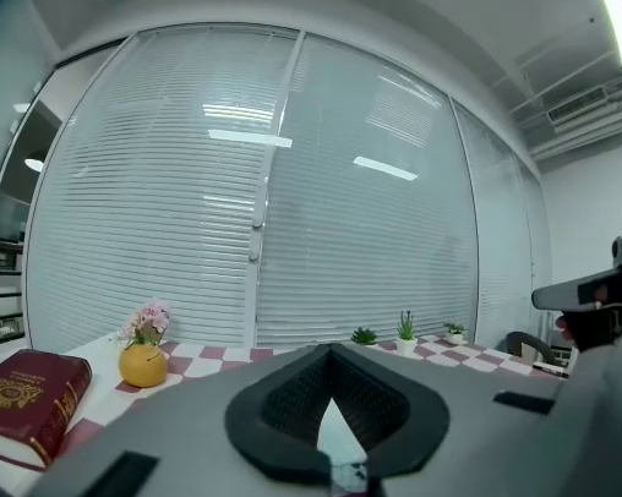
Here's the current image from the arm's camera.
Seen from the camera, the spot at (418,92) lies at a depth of 84cm.
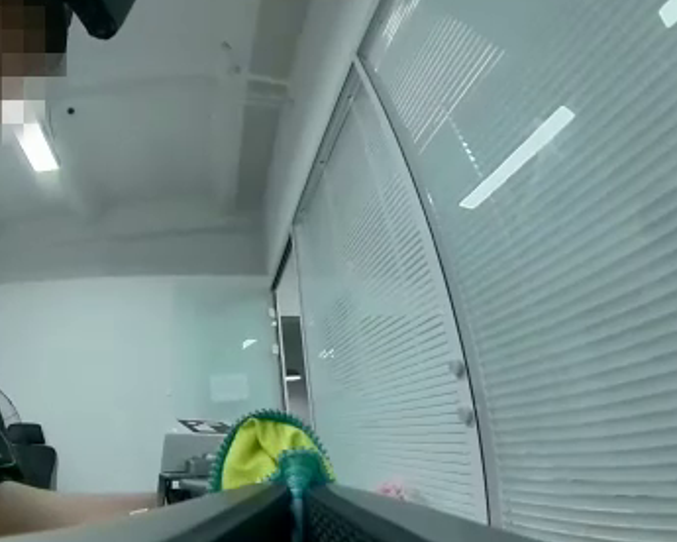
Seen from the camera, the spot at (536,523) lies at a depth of 35cm.
